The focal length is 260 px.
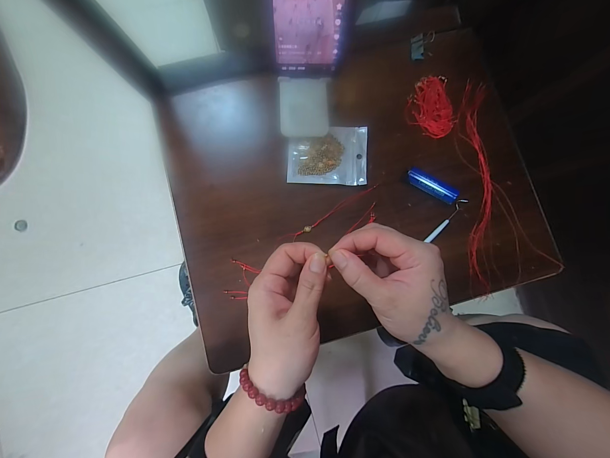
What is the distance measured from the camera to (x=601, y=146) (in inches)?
18.79

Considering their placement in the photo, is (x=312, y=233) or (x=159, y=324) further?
(x=159, y=324)

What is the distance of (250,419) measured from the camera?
204 millimetres

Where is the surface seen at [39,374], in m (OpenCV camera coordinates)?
(-0.707, 0.387, 0.704)

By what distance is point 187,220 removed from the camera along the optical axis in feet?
1.141

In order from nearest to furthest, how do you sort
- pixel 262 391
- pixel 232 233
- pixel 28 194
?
1. pixel 262 391
2. pixel 232 233
3. pixel 28 194

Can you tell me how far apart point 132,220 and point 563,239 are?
1.071m

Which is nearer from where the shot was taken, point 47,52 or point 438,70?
point 438,70

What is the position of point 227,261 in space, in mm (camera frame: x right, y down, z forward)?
(-101, 42, 344)

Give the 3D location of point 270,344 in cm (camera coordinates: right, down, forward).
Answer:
(-2.6, 8.7, 19.9)

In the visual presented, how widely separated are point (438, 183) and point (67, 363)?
984 millimetres

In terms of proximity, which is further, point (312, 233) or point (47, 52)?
point (47, 52)

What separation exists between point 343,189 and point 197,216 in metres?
0.198

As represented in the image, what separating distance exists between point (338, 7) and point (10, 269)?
0.992 meters

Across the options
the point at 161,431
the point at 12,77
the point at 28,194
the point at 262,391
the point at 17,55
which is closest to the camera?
the point at 12,77

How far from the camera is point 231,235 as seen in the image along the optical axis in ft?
1.157

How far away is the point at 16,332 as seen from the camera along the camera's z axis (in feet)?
2.321

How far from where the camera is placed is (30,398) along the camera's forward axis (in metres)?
0.693

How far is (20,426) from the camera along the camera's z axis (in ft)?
2.243

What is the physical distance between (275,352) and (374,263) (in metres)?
0.127

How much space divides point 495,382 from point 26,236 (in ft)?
3.473

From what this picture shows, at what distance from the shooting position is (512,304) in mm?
732

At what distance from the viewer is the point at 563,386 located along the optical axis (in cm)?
21.2
